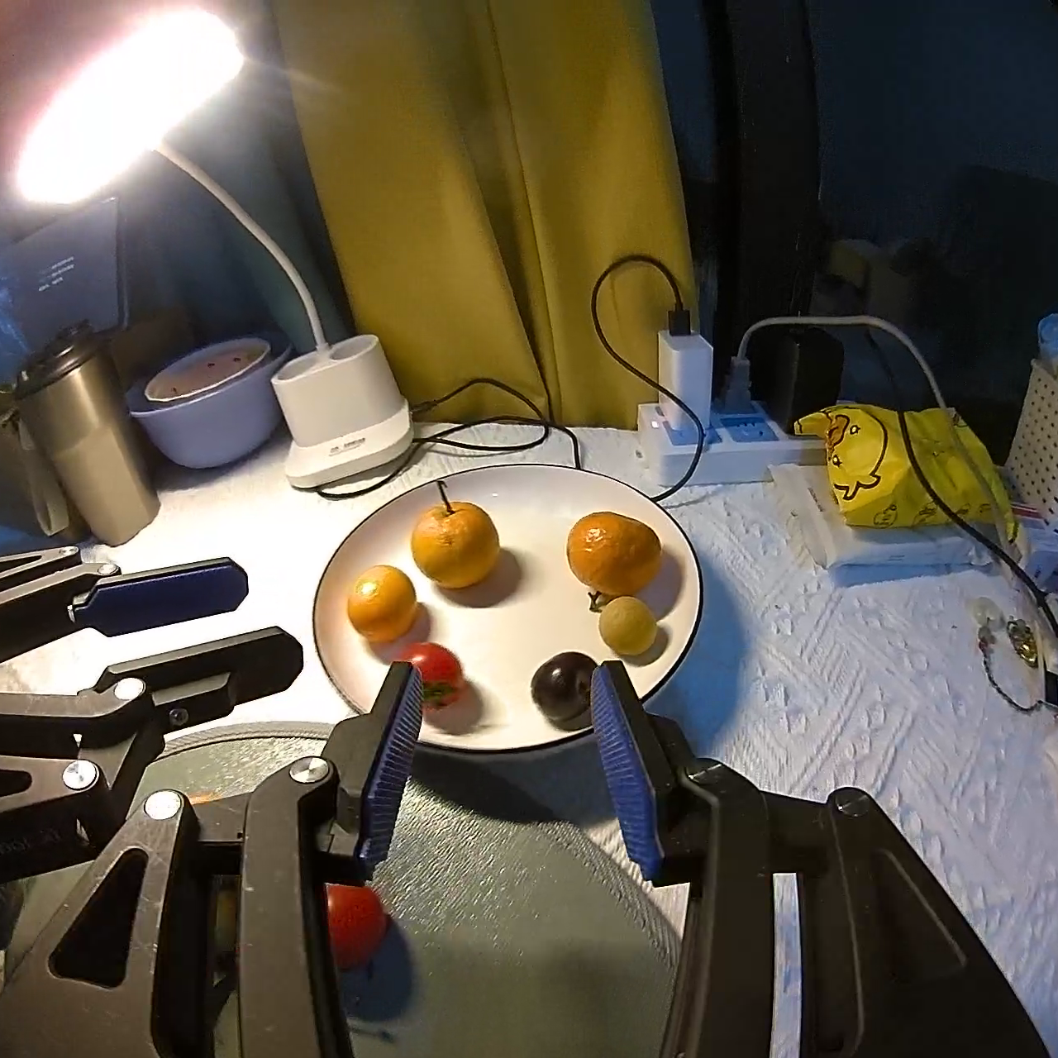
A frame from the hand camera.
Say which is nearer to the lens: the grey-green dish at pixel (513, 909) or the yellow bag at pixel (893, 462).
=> the grey-green dish
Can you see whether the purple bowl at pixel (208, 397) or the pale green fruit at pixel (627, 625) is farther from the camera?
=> the purple bowl
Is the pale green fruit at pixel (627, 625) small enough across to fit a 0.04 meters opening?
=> yes
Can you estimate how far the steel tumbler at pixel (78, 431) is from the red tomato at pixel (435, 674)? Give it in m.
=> 0.307 meters
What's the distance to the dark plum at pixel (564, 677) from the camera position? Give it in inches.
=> 7.2 inches
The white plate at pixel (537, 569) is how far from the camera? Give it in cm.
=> 25.7 centimeters
